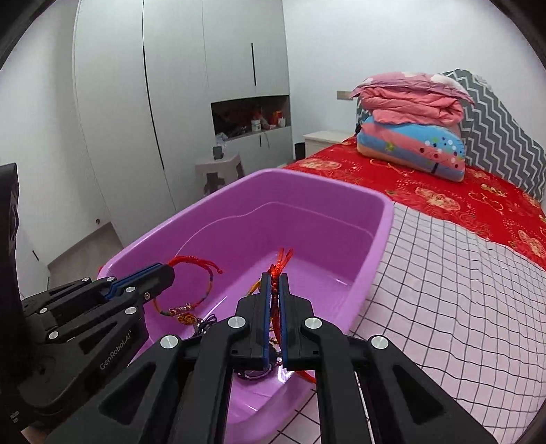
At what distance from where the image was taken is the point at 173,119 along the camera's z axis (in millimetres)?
1332

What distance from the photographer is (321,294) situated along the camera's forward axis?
373 mm

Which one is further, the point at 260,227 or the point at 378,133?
the point at 378,133

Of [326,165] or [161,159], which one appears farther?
[161,159]

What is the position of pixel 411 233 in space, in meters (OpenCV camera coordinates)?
(0.387, 0.027, 0.504)

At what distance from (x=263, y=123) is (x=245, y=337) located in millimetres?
2361

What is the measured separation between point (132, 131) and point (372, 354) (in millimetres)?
1617

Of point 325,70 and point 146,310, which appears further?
point 325,70

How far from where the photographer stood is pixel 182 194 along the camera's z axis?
162.2cm

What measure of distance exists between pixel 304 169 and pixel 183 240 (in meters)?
0.743

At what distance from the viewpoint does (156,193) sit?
1.453 m

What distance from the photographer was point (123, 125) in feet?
3.493

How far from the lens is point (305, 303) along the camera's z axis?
0.095m

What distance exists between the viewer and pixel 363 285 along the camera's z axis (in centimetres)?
16.3

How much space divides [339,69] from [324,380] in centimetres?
227.1

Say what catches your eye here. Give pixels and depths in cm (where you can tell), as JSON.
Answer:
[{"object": "pink checked cloth", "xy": [445, 290], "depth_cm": 33.0}, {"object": "red-cord bracelet", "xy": [189, 287]}]

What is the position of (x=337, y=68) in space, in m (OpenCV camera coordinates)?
(0.621, -1.506, 1.610)

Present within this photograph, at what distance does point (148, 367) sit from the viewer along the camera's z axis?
0.050 meters
